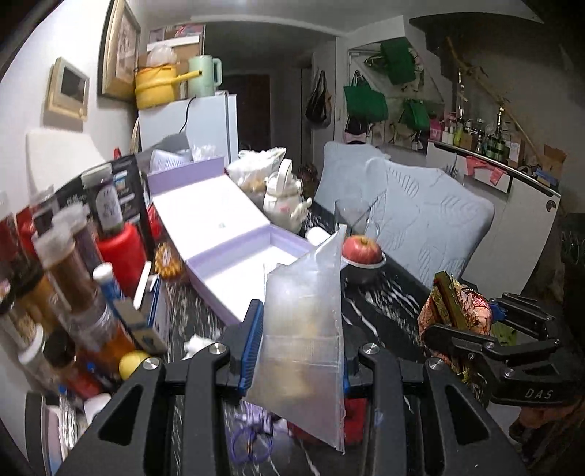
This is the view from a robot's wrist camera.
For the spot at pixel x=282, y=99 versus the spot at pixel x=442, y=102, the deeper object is the spot at pixel x=282, y=99.
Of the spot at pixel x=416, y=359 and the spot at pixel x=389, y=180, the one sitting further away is the spot at pixel x=389, y=180.
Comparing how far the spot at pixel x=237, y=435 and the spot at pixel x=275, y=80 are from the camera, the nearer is the spot at pixel x=237, y=435.
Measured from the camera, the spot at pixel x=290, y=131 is 324 cm away.
